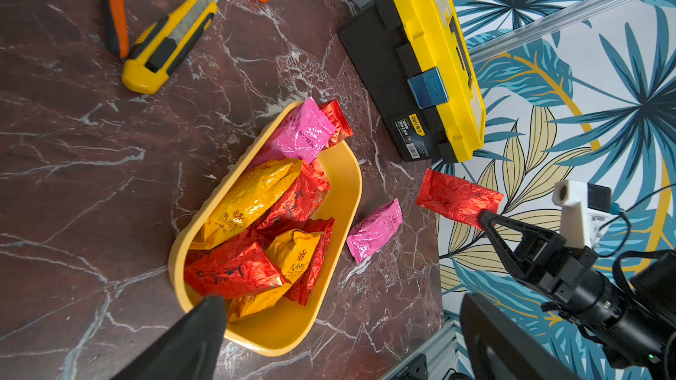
In the photo, the yellow cutter knife is found to the left of the gripper.
Lining my fingers up with the orange-yellow tea bag @ (262, 183) takes a sideways move of 7.3 centimeters to the left.
To bring the tool in line with the shallow yellow plastic storage box @ (272, 331), nudge it left.
